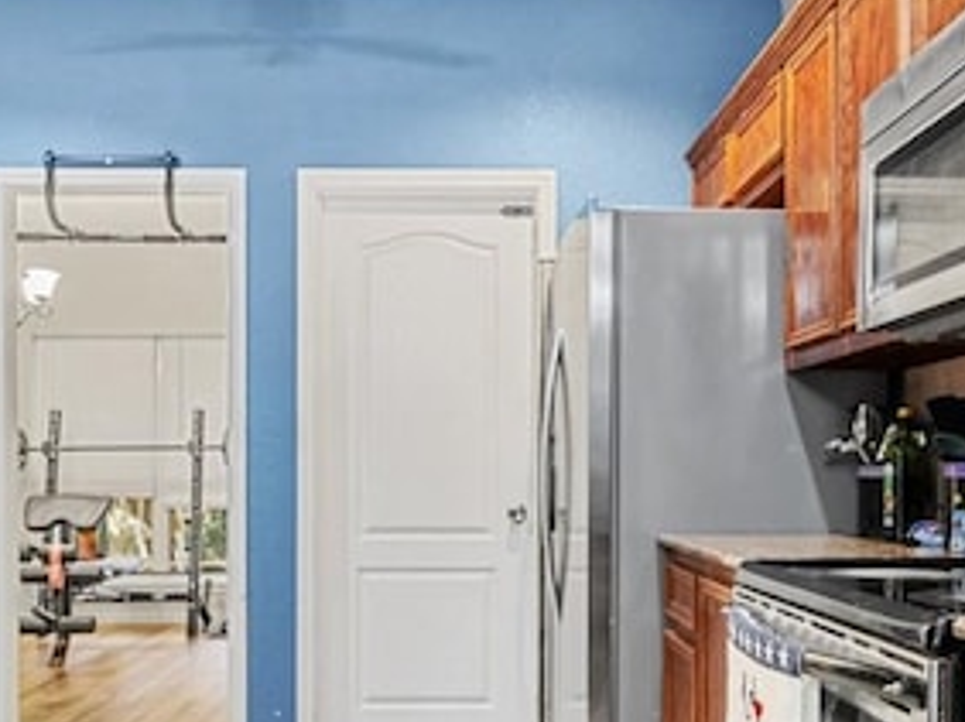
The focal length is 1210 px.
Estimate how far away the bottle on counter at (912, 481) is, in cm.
288.7
